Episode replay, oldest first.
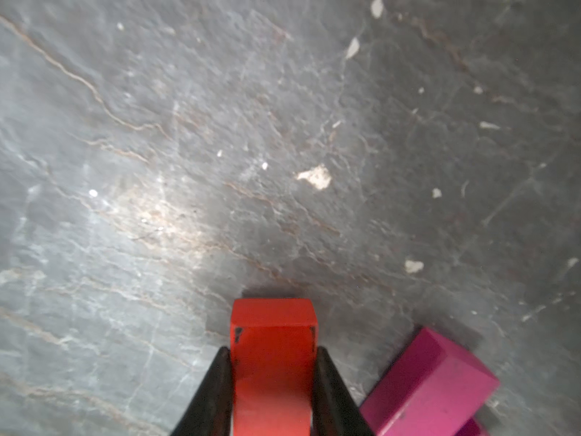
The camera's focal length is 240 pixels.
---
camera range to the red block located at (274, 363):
8.2 cm
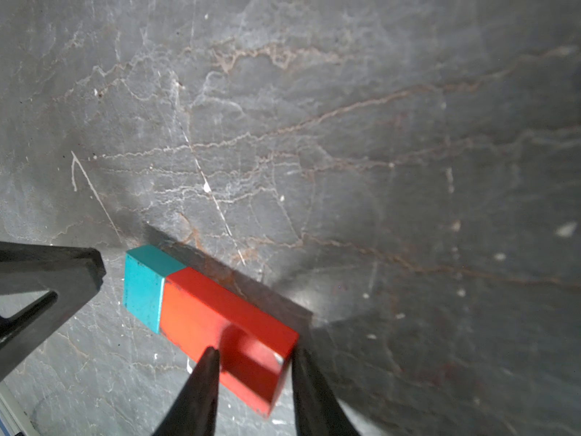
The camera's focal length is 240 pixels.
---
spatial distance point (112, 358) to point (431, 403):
19.1 cm
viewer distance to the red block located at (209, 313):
9.4 cm
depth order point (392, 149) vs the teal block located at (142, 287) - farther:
the teal block located at (142, 287)
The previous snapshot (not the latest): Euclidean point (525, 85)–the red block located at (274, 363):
12.0 cm
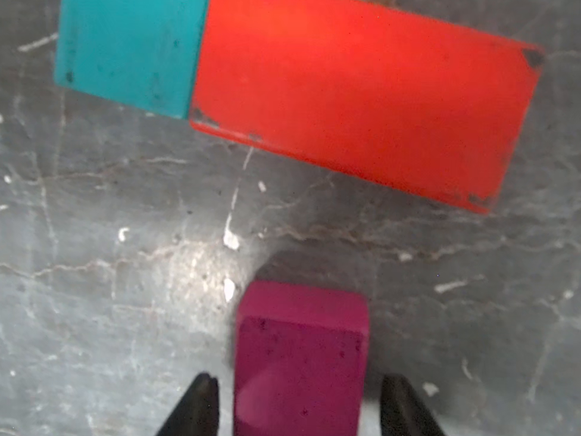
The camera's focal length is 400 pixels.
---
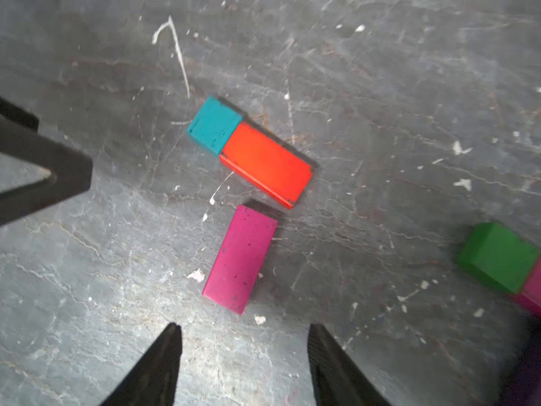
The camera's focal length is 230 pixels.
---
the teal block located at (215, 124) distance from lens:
15.6 cm
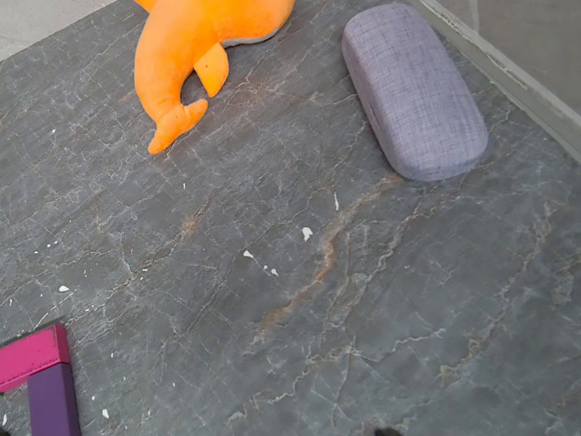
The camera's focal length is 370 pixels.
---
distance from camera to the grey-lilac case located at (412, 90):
29.8 cm
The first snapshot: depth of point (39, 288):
9.0 cm
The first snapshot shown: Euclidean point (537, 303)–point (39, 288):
20.3 cm
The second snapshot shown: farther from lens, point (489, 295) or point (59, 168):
point (59, 168)
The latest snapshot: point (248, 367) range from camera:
25.0 cm
